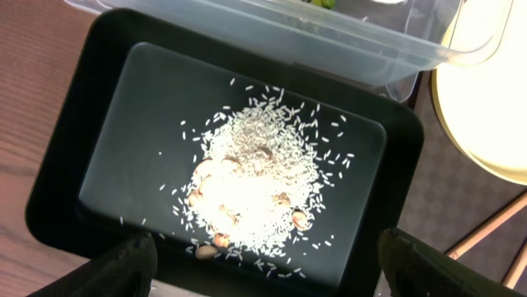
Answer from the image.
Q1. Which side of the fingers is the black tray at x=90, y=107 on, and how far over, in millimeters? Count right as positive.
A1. -144

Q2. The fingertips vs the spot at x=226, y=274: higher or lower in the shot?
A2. Higher.

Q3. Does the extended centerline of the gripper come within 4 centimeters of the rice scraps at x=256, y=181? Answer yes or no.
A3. No.

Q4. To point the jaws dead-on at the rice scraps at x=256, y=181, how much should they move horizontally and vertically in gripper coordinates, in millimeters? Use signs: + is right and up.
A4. [-8, -57]

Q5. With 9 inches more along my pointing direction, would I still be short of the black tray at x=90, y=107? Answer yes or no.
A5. No.

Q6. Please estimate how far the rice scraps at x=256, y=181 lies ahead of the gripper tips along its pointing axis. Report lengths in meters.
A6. 0.128

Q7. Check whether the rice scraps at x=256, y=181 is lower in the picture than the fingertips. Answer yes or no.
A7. No.

